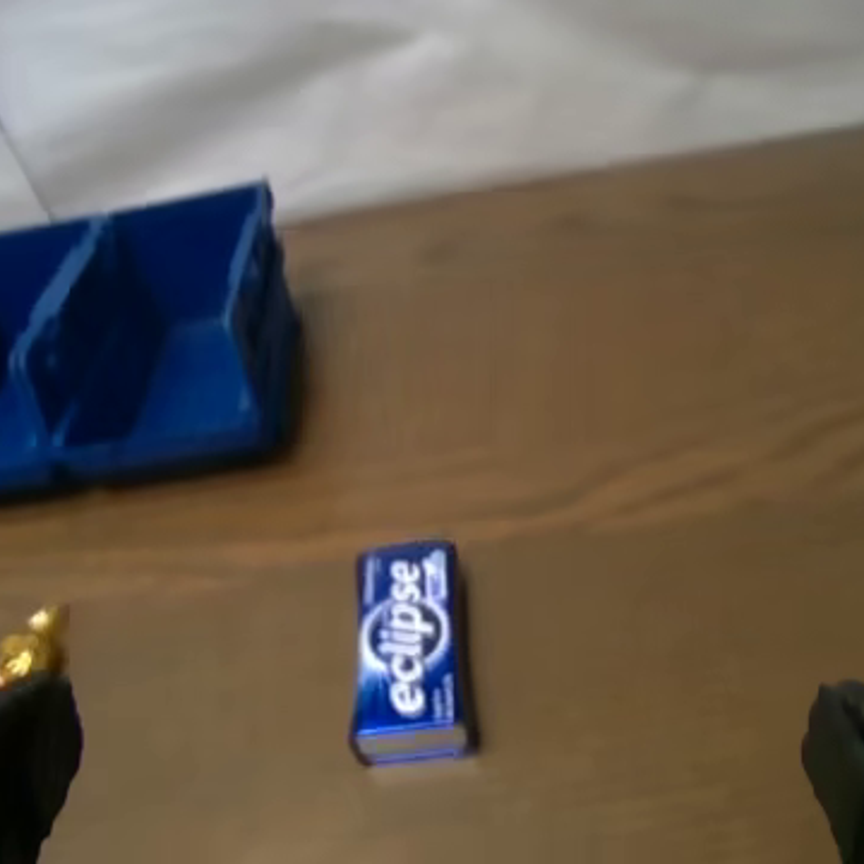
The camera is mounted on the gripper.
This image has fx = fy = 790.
At its longest, the blue mint box at (414, 718) measures roughly 3.1 inches.
Along the camera's viewing axis, the blue mint box at (414, 718) is 9.7 inches out.
The blue mint box at (414, 718) measures 1.4 inches across.
